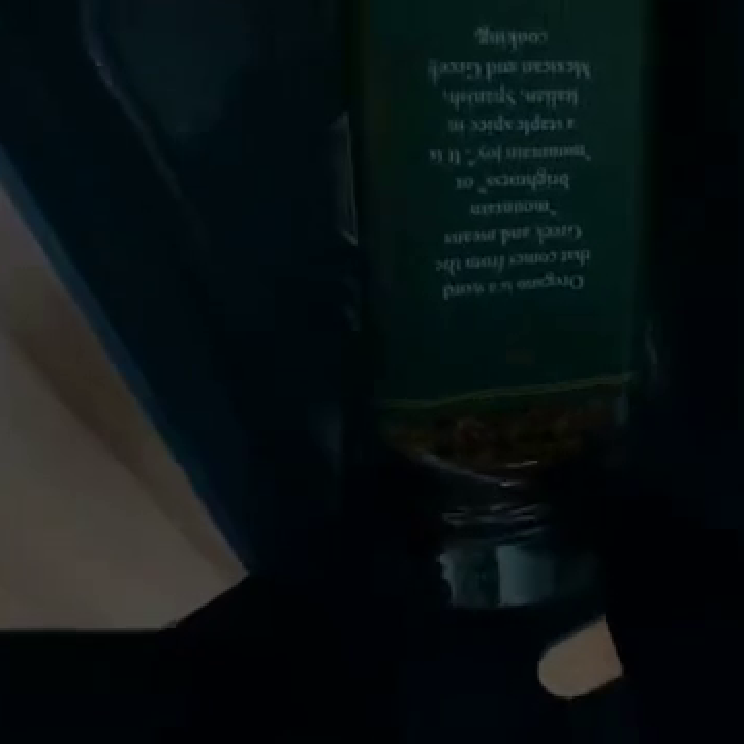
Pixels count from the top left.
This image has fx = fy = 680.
**Question:** How far left or right of the fingertips is the green-labelled jar at (501,228)? Answer in mm.
**Answer:** Left by 4 mm.

**Question:** how about the green-labelled jar at (501,228), up or down from the gripper's centerline in the gripper cam?
**Answer:** Up.

